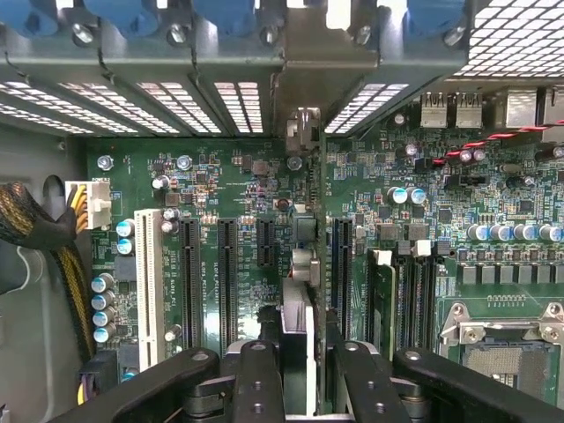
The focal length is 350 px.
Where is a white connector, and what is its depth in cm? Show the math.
Pixel: (92, 203)
Edge pixels: (88, 181), (88, 228)
Size in the image = 228 - 181 = 47 px
Physical size ≈ 2.2 cm
Depth = focal length · physical size / size in the image = 350 · 2.2 / 47 = 16.4 cm
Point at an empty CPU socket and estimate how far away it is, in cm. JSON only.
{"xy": [507, 344], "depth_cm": 19.4}
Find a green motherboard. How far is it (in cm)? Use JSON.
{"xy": [423, 229], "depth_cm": 18.5}
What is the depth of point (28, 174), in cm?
14.9
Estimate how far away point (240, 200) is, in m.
0.186
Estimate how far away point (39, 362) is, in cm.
15.5
